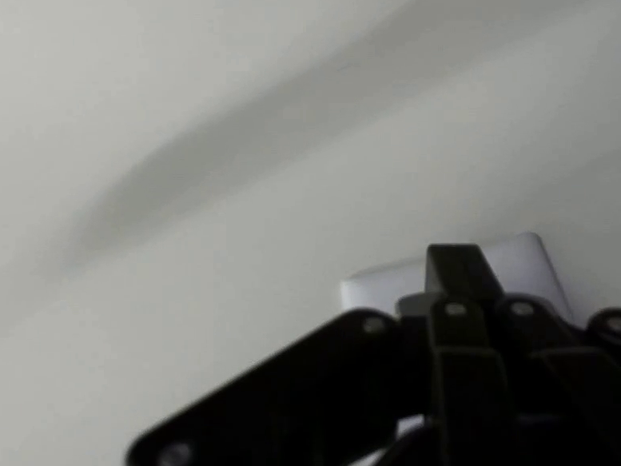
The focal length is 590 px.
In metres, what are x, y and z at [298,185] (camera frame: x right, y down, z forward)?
(-0.005, -0.021, 0.256)

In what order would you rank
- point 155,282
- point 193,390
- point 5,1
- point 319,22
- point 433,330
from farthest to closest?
point 5,1, point 319,22, point 155,282, point 193,390, point 433,330

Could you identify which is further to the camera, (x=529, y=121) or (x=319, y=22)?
(x=319, y=22)

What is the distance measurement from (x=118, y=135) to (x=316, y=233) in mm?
130

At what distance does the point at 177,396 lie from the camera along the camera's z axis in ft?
0.74

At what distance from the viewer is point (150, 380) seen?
0.23m

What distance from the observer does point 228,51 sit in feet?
1.05

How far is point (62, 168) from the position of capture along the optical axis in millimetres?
305

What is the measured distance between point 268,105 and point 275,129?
17 mm

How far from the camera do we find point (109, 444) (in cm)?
22.4

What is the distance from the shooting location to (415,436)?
9.3 centimetres

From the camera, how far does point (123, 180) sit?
28.8 centimetres

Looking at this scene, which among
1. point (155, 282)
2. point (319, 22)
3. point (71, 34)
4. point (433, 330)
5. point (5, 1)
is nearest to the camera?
point (433, 330)

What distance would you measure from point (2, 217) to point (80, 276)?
0.220 ft

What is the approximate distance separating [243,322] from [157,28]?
8.26 inches

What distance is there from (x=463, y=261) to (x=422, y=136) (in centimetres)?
11.0

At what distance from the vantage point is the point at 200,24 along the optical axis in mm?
343

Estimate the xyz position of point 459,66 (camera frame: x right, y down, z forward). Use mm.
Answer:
(69, -77, 266)

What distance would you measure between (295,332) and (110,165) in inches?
5.44

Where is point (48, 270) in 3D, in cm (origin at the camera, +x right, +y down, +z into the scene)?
(-11.7, 1.7, 27.0)

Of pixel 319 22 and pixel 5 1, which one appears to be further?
pixel 5 1

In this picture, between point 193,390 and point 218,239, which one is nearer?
point 193,390

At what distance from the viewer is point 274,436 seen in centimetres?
9.3
